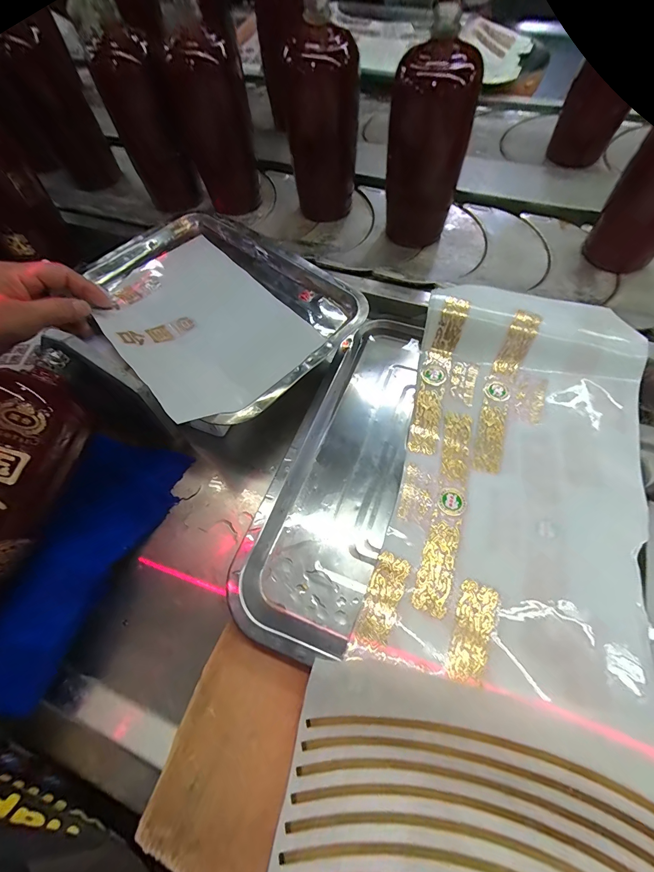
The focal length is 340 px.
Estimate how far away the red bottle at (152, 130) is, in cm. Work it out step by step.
Opposite edges: (106, 30), (181, 213)
True size ≈ 26.5 cm
Apparent size = √((181 - 106)² + (213 - 30)²) = 198 px
Distance = focal length · true size / apparent size = 340 · 26.5 / 198 = 45.5 cm
